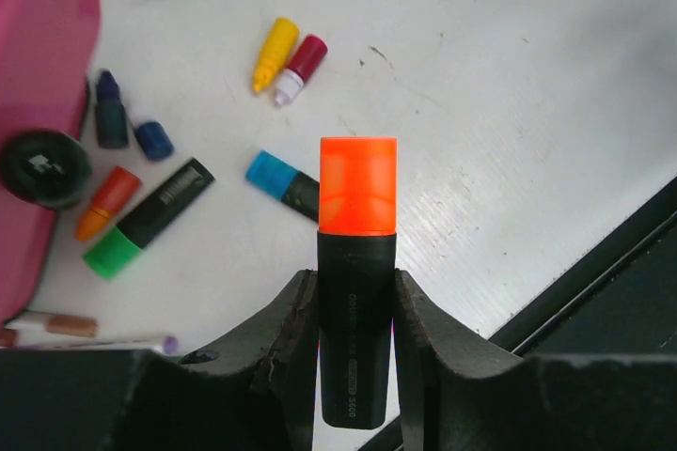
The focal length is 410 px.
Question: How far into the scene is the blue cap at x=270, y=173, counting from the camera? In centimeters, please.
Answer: 30.2 cm

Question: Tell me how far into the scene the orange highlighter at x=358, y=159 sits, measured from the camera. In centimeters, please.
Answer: 12.3 cm

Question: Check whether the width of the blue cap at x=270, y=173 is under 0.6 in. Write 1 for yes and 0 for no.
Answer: 0

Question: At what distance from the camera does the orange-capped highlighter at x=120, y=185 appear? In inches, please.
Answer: 11.5 in

